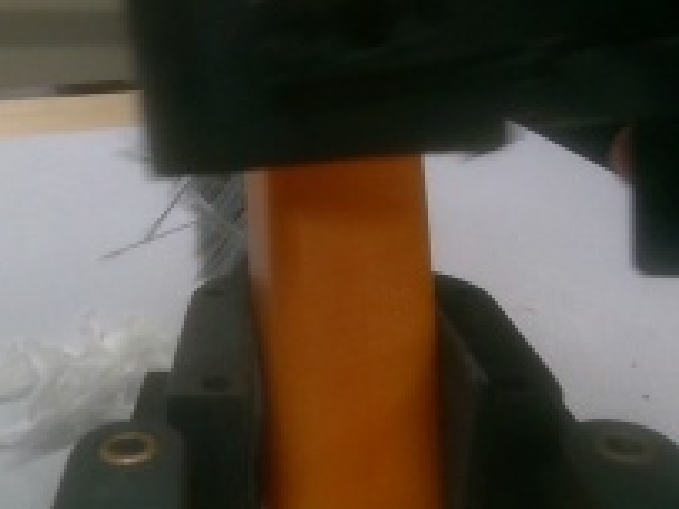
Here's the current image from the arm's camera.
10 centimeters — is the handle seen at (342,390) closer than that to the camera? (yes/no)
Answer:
yes
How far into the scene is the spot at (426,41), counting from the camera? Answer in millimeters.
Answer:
about 63 millimeters
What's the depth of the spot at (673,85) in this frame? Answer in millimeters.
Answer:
about 78 millimeters
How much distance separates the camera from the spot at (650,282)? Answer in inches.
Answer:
about 16.3 inches
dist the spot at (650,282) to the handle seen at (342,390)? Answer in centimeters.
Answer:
about 37.7 centimeters
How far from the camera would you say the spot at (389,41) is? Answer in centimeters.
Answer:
about 6.3 centimeters
